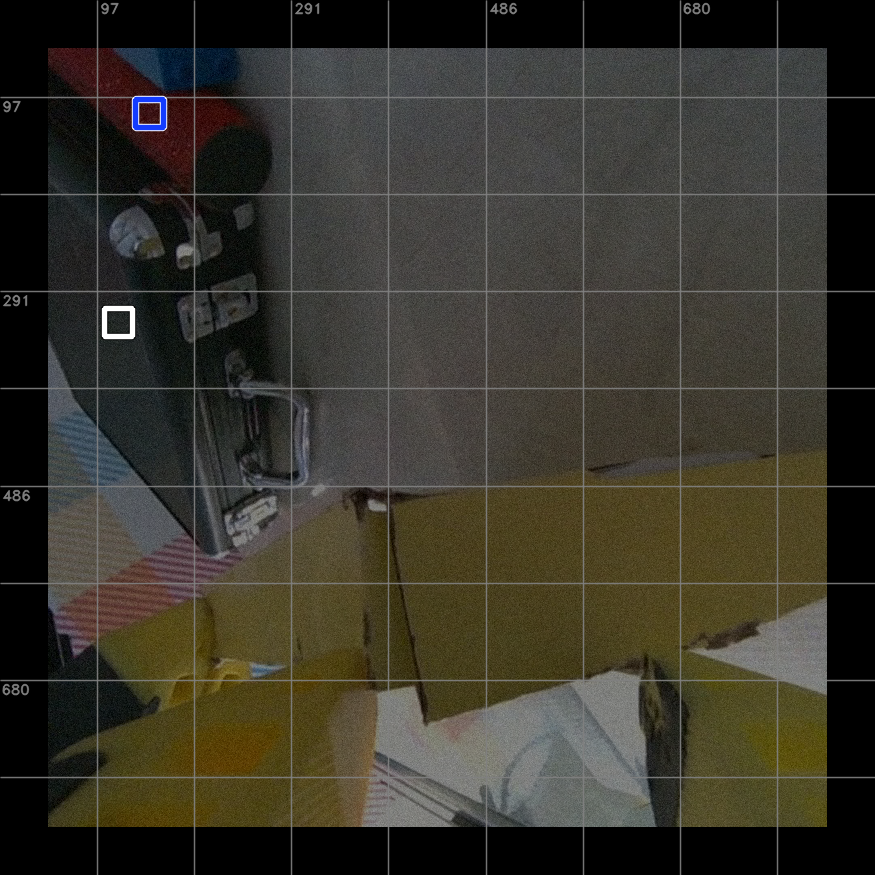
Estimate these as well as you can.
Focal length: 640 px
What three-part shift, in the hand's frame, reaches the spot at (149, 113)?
14.4 centimeters to the left, 7.8 centimeters up, 21.9 centimeters forward
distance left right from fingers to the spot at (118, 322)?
19.7 centimeters to the left
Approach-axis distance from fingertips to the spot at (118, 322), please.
24.8 centimeters
